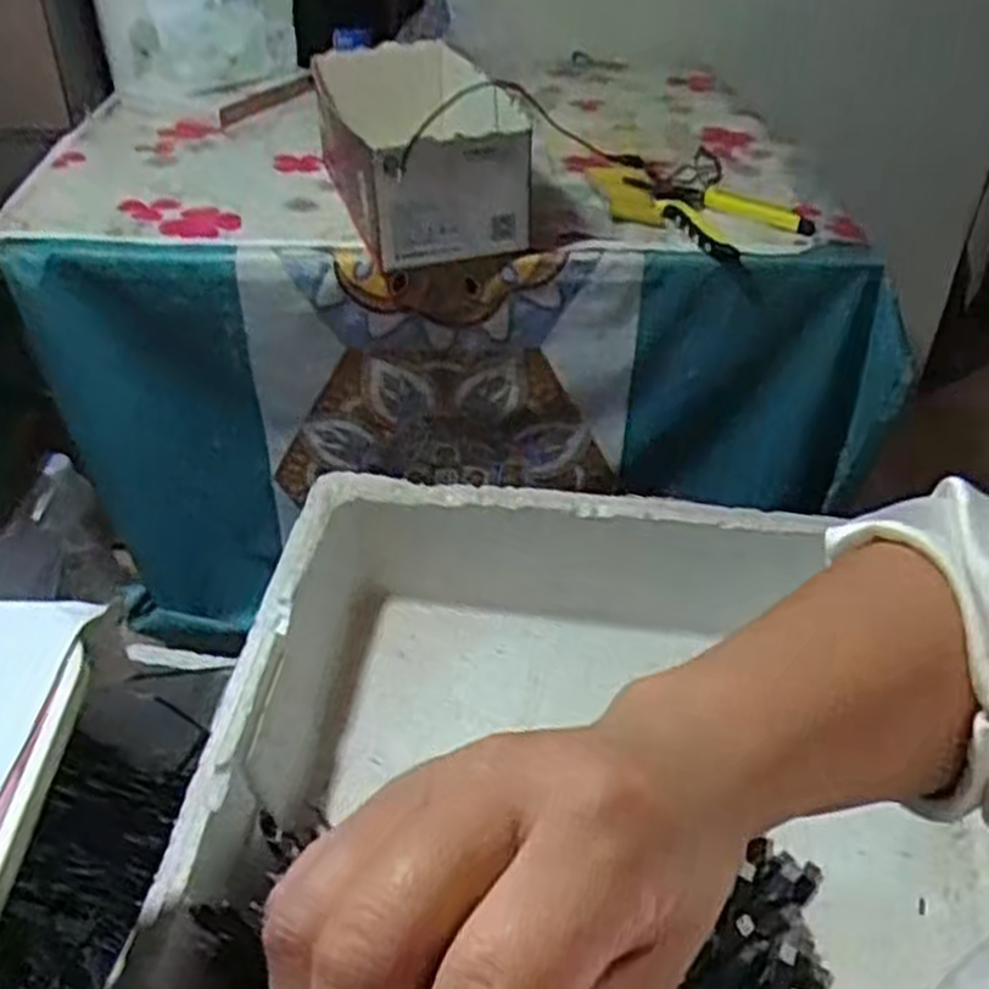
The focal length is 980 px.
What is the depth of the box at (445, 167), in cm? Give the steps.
Endpoints: (420, 40), (420, 267)
Actual size ~ 18.6 cm
Size in pixels = 267 - 40 = 227 px
Distance from the camera = focal length * actual size / size in pixels = 980 * 18.6 / 227 = 80.3 cm
